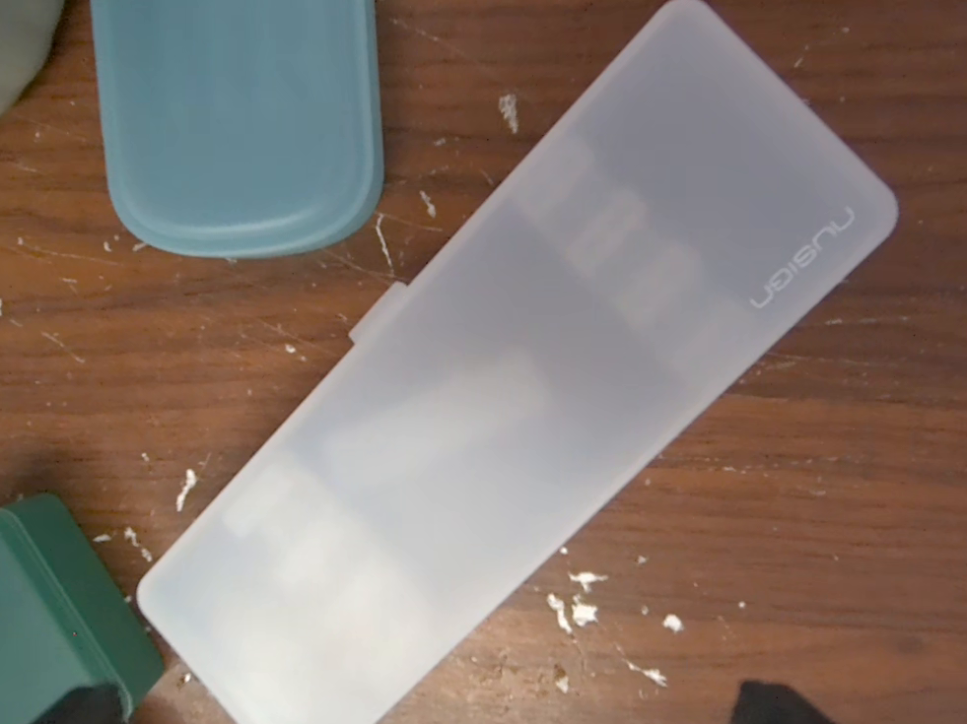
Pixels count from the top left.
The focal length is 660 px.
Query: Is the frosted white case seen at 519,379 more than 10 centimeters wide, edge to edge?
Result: no
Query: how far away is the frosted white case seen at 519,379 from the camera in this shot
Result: 16 centimeters
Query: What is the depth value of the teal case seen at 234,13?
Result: 17 centimeters
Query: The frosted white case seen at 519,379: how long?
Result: 20 centimeters
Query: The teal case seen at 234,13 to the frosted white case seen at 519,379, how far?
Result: 12 centimeters
